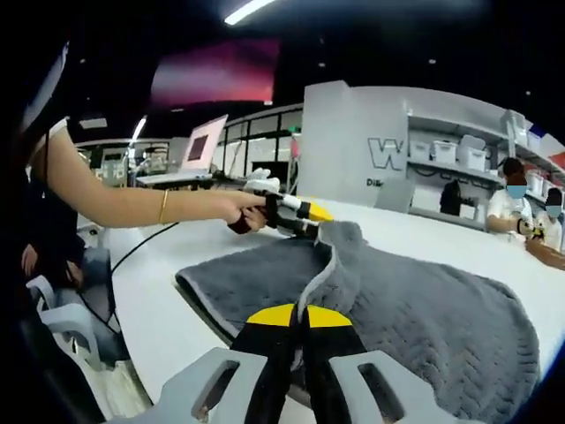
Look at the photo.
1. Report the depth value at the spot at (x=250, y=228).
It's about 352 millimeters away.
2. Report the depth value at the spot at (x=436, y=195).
It's about 2020 millimeters away.
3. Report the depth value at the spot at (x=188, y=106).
It's about 609 millimeters away.
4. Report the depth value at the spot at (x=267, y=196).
It's about 363 millimeters away.
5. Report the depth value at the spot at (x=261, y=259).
It's about 273 millimeters away.
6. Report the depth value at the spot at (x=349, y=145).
It's about 2967 millimeters away.
